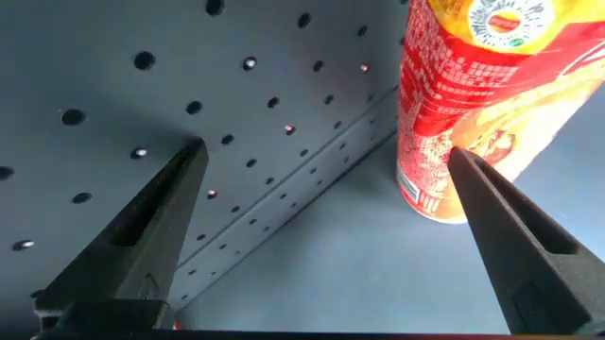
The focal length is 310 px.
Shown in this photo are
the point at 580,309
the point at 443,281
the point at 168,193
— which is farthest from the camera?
the point at 443,281

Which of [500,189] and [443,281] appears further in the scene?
[443,281]

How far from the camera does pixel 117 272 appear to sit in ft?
0.233

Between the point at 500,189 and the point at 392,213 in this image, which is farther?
the point at 392,213

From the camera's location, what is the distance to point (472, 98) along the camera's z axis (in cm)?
10.1

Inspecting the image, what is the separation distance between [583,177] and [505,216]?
0.175 meters

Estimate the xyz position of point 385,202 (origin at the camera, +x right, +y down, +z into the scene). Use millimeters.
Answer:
(58, 21, 228)

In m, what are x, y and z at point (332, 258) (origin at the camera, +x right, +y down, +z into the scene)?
(0.019, 0.059, 0.221)

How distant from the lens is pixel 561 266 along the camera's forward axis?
7.4 centimetres

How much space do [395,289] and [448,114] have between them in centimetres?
13.5

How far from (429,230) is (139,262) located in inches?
7.39

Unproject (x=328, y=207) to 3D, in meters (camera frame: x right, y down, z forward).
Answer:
(0.017, 0.025, 0.236)

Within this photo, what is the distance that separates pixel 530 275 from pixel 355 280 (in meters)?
0.141

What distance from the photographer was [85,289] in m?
0.067

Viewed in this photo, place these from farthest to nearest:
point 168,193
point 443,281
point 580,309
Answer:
point 443,281, point 168,193, point 580,309

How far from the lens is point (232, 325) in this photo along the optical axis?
216 mm

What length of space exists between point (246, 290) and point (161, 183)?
0.483 ft

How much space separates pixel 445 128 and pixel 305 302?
0.492 ft

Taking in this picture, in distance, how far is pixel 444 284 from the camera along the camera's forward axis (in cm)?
20.1

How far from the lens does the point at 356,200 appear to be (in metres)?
0.234

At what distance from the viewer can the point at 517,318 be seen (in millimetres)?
86

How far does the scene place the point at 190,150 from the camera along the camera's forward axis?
0.387ft
